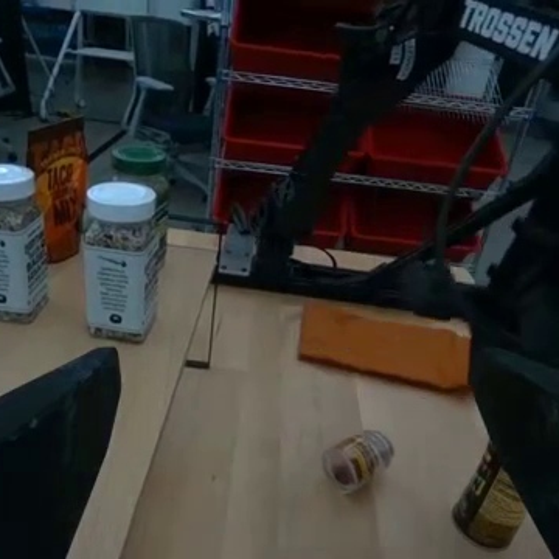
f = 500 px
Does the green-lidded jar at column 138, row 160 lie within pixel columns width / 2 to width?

no

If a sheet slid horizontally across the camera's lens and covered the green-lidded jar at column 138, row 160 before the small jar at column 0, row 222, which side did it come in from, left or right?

right

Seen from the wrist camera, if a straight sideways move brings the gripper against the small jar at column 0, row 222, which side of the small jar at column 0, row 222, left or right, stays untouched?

left

